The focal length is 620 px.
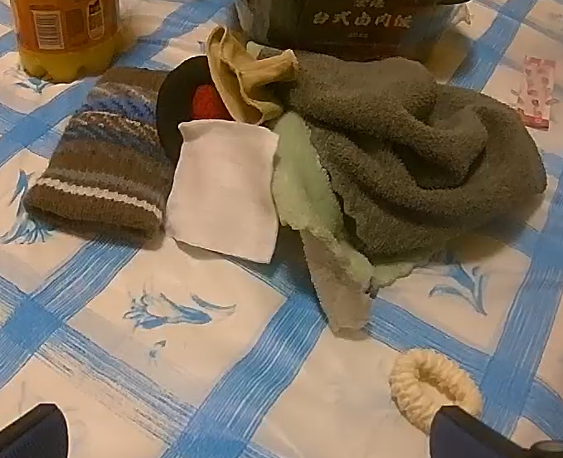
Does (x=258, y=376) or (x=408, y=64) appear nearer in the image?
(x=258, y=376)

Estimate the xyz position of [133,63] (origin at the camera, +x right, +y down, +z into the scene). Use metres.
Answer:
(-0.118, -0.134, 0.478)

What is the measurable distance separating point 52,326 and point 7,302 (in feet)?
0.11

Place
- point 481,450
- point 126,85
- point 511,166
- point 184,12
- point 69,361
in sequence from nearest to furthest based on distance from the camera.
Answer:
1. point 481,450
2. point 69,361
3. point 511,166
4. point 126,85
5. point 184,12

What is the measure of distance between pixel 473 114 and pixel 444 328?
0.13m

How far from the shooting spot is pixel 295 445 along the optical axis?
279mm

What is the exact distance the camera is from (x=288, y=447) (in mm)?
279

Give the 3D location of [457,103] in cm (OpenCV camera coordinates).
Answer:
(12.0, -8.6, 40.5)

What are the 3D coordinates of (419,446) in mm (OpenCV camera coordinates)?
(68, 106, 286)

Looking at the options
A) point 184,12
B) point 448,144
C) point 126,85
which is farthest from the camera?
point 184,12

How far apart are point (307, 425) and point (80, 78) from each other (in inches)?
12.82

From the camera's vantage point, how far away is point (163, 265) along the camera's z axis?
1.137ft

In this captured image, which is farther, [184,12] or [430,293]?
[184,12]

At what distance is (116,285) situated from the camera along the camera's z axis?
1.094 feet

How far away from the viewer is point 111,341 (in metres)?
0.31

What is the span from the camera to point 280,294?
1.117ft

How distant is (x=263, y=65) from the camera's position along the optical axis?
347 mm

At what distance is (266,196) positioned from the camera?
1.102 feet

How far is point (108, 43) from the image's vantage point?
18.20 inches

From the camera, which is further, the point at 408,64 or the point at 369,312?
the point at 408,64

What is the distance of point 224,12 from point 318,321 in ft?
1.09

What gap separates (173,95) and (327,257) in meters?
0.15

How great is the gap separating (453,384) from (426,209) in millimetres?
97
